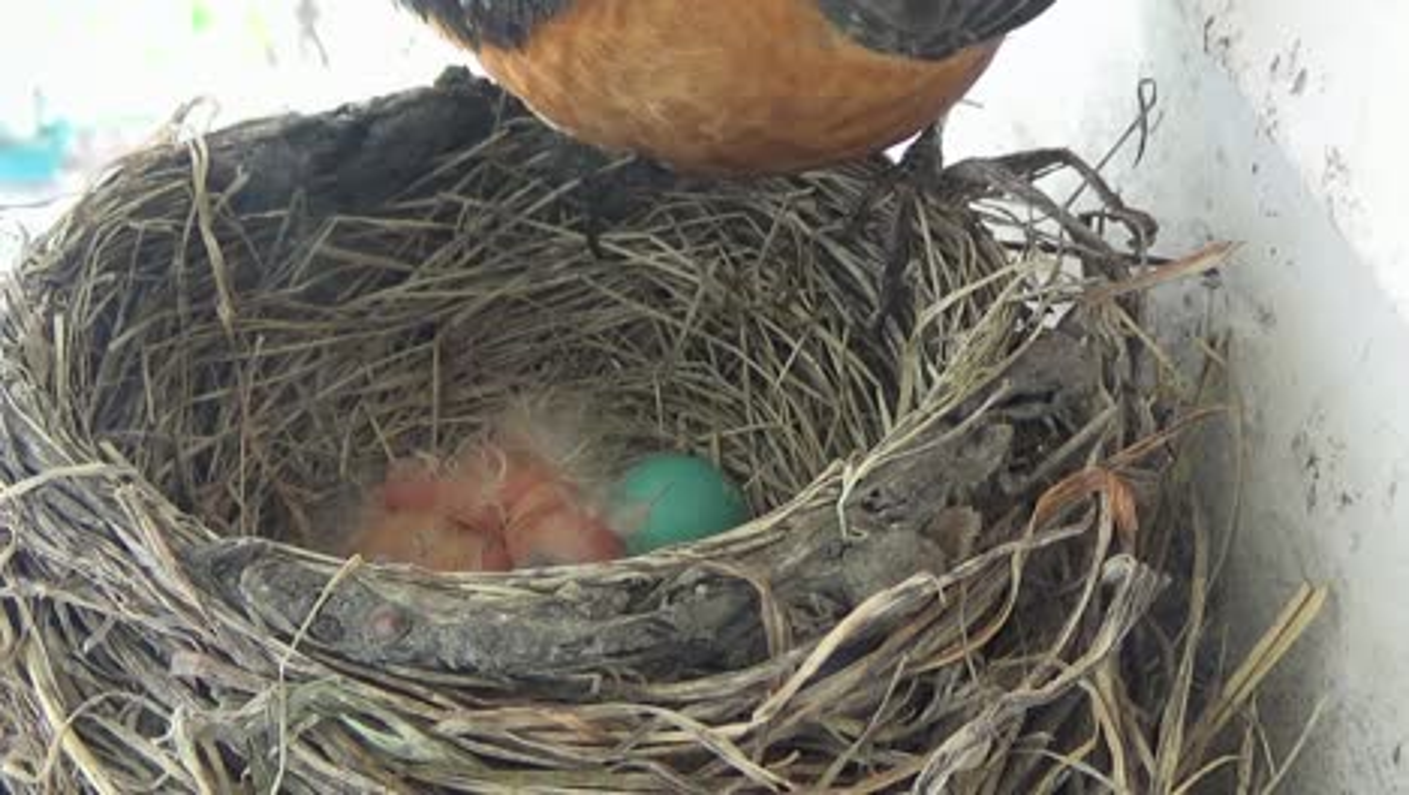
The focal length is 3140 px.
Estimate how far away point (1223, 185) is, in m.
0.585
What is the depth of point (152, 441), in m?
0.616
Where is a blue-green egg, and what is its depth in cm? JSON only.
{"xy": [675, 501], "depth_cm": 61.2}
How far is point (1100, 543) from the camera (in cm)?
52.8
